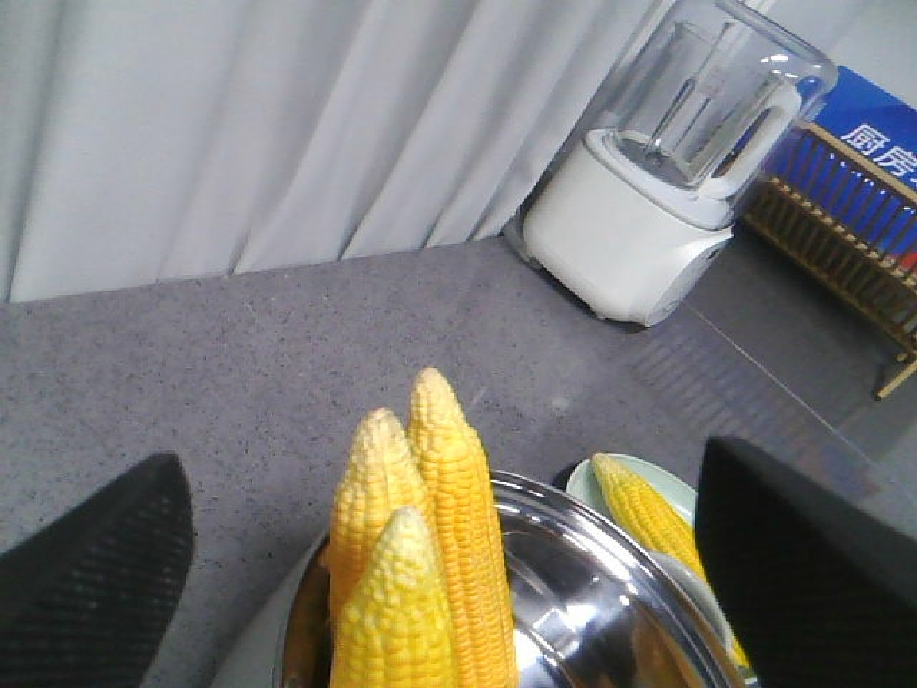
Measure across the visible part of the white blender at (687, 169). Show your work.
Actual size ≈ 20.1 cm
Endpoints: (607, 113), (736, 203)
Size in pixels = √((736 - 607)² + (203 - 113)²) = 157 px
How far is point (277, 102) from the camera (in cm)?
53.8
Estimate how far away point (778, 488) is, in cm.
9.8
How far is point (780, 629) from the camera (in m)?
0.097
